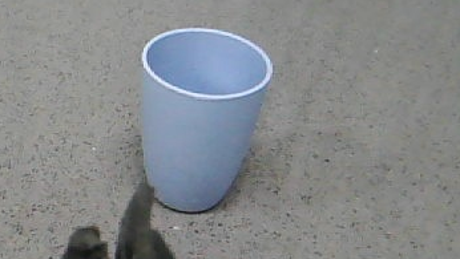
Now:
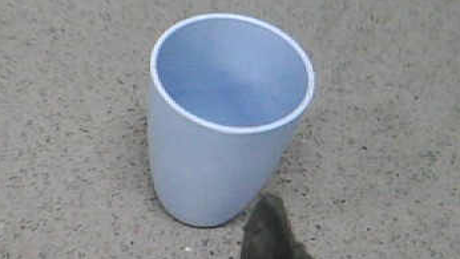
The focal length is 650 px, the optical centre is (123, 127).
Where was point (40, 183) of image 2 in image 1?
[49, 179]
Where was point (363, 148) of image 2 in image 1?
[326, 160]
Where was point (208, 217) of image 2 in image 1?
[192, 197]
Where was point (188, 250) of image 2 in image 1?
[176, 228]
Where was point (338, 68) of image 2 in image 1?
[304, 105]
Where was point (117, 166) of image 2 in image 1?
[115, 169]
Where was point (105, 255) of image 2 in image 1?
[105, 231]
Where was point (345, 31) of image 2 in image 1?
[309, 78]
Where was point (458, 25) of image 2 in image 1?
[405, 76]
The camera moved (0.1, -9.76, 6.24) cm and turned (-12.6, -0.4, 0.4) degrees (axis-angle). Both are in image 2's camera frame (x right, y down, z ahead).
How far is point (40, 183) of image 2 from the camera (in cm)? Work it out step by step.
Same point in image 1: (49, 179)
Lens distortion: small
Without the rotation = (49, 179) rotated by (12.6, 0.4, -0.4) degrees = (53, 36)
Shift in y = 36 − 183 = -147 px
Pixels from centre = 36 − 127 = -91 px
Depth = (focal length × move down − pixels from centre × move ahead) / shift = (650 × (-9.76) − (-91) × 6.24) / (-147) = (-6344 − (-567.84)) / (-147) = -5776.16 / (-147) = 39.3 cm
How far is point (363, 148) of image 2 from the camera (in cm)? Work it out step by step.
Same point in image 1: (326, 160)
Lens distortion: small
Without the rotation = (326, 160) rotated by (12.6, 0.4, -0.4) degrees = (333, 14)
Shift in y = 14 − 148 = -134 px
Pixels from centre = 14 − 127 = -113 px
Depth = (focal length × move down − pixels from centre × move ahead) / shift = (650 × (-9.76) − (-113) × 6.24) / (-134) = (-6344 − (-705.12)) / (-134) = -5638.88 / (-134) = 42.1 cm
